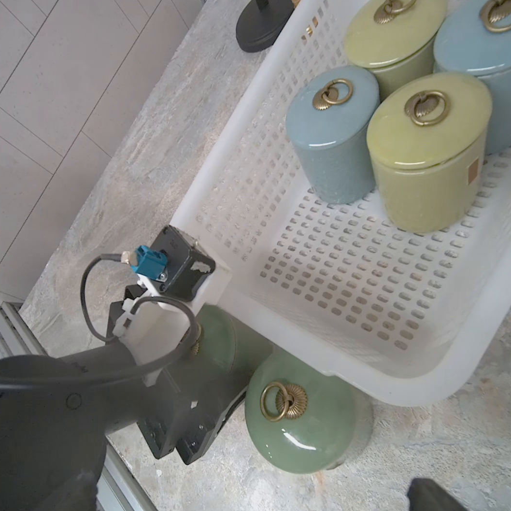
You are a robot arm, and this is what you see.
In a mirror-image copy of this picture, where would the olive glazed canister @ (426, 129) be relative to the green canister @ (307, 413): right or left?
left
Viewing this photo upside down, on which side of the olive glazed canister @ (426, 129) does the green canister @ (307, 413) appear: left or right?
right
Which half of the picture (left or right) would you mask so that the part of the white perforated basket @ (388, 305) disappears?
right
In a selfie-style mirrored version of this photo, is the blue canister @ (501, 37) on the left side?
yes
